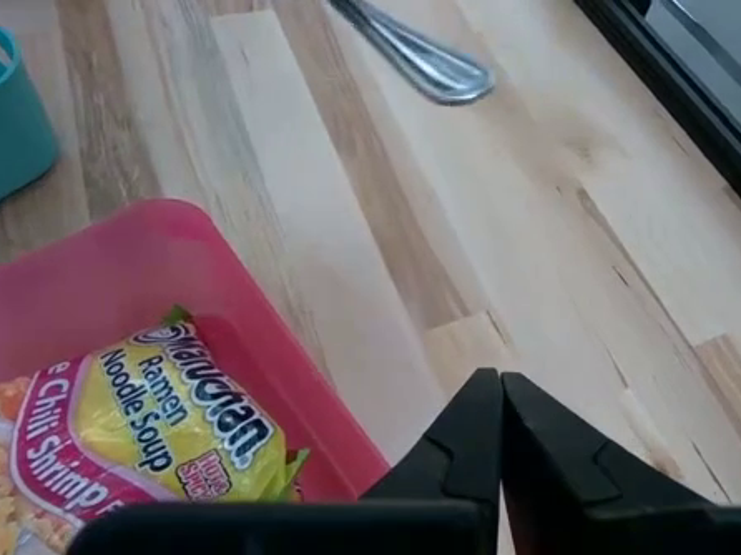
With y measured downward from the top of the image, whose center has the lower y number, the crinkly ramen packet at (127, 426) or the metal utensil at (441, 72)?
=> the metal utensil
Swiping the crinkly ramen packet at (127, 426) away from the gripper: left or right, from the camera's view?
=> left
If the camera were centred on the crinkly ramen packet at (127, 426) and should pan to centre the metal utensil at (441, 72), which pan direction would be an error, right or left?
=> left
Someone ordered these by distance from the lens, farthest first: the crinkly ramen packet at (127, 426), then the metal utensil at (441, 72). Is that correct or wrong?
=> wrong
